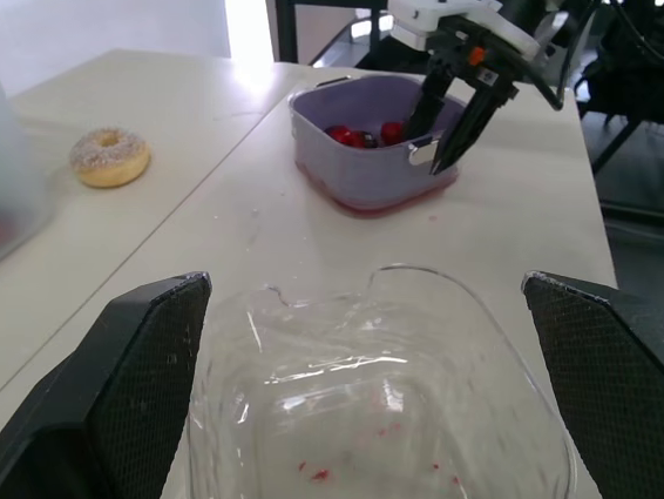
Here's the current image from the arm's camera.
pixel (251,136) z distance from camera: 549 mm
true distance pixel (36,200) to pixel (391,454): 370 mm
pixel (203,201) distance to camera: 449 mm
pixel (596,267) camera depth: 377 mm
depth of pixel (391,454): 256 mm
